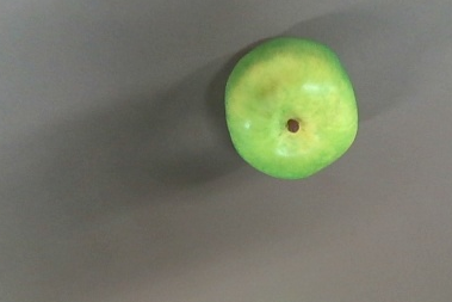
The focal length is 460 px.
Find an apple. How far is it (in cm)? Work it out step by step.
Position in the image: (290, 96)
Edges: (291, 37), (291, 178)
Span in pixels = 178 - 37 = 141 px
True span ≈ 8.1 cm
Distance from the camera = focal length · true span / span in pixels = 460 · 8.1 / 141 = 26.4 cm
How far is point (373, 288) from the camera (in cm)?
41.8
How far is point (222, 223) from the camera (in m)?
0.37
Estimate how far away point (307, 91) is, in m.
0.25
